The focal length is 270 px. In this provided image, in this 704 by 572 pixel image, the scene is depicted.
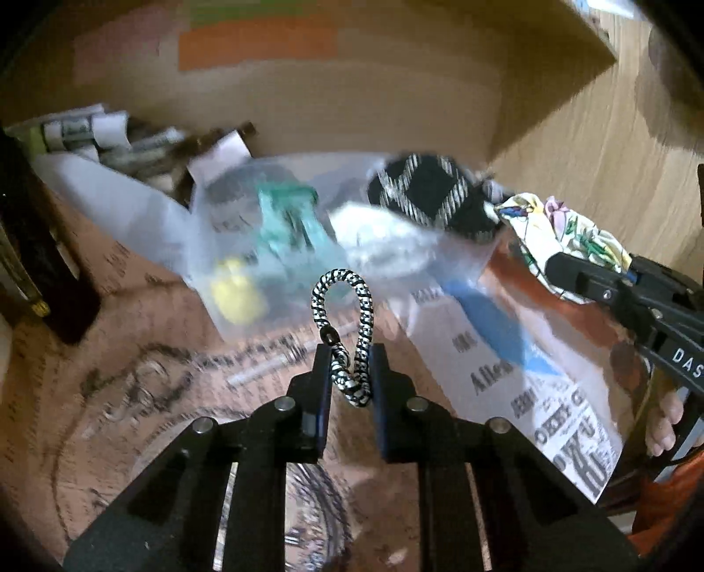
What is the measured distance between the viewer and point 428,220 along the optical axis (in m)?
0.183

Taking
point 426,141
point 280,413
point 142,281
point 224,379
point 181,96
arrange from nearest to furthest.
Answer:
point 280,413 → point 224,379 → point 142,281 → point 181,96 → point 426,141

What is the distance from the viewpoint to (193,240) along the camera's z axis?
0.152m

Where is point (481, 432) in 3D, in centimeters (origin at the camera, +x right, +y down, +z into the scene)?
(3.9, 4.4, 6.6)

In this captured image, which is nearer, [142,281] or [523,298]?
[142,281]

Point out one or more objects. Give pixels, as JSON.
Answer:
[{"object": "black patterned band", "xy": [436, 194]}, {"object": "black-and-white braided hair tie", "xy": [348, 326]}]

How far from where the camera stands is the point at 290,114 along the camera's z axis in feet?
1.010

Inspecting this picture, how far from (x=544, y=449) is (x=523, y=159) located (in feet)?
1.433

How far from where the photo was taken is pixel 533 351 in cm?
19.5

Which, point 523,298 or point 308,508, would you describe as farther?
point 523,298

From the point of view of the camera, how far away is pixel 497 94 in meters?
0.347

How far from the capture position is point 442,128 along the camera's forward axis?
1.257 ft

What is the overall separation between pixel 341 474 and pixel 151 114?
43.3cm

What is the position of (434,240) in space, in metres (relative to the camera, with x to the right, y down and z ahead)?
(0.062, -0.033, 0.195)

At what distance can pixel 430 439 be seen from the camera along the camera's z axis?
6.1 cm

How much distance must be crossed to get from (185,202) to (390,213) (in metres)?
0.232

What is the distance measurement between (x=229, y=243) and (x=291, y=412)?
0.761 feet

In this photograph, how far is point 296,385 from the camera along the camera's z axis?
90 millimetres
